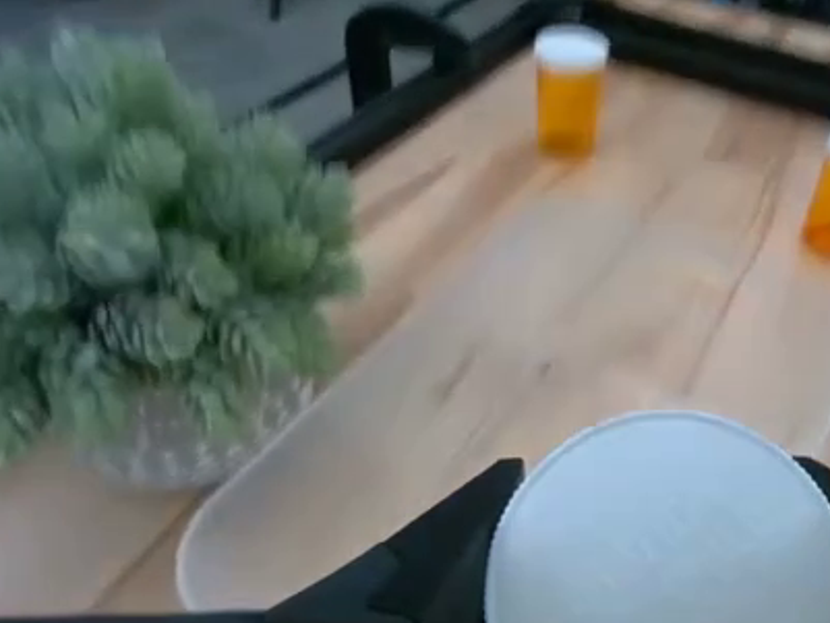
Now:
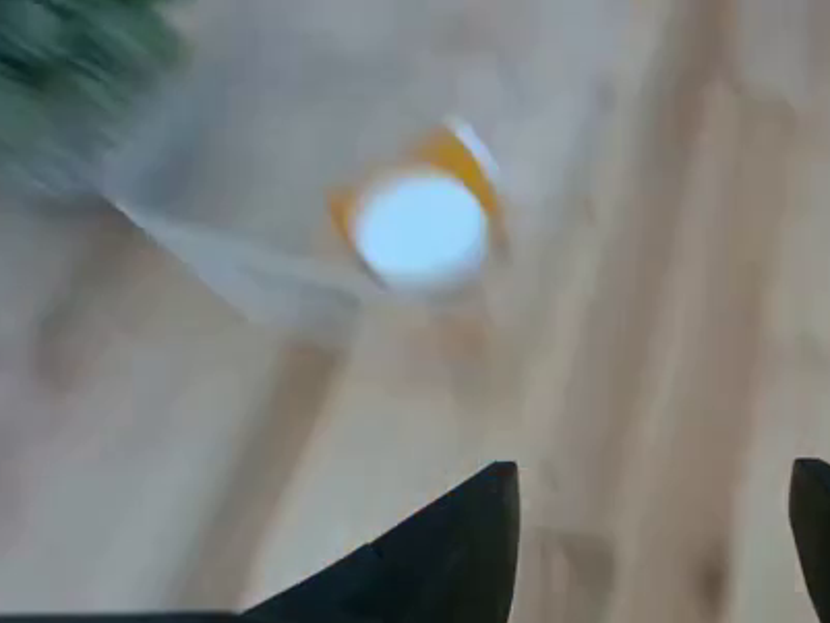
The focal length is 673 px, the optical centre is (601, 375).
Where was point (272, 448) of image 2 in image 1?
out of view
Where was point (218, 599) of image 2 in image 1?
out of view
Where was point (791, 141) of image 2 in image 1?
out of view
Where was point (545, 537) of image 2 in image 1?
out of view
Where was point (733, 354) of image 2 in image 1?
out of view
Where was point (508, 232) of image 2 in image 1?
hidden
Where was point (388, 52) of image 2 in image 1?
[549, 334]
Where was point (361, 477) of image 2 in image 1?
out of view
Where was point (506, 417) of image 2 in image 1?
out of view
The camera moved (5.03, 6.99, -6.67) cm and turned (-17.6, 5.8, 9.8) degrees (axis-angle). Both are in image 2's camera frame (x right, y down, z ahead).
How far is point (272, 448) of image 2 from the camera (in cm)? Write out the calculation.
Match in image 1: out of view, so can't triangulate
Depth by eye: about 27.2 cm
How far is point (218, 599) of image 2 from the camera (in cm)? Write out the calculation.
Match in image 1: out of view, so can't triangulate
Depth by eye: about 24.6 cm
